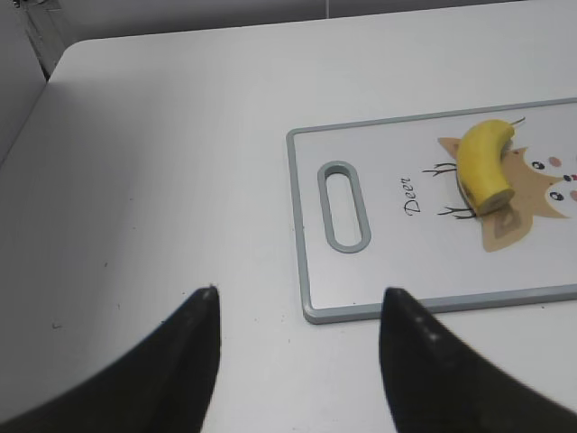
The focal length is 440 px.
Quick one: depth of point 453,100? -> 491 mm
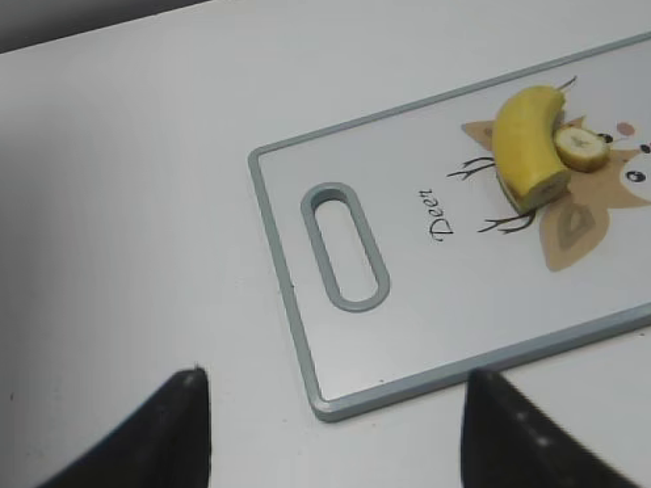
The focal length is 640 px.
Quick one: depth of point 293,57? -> 545 mm
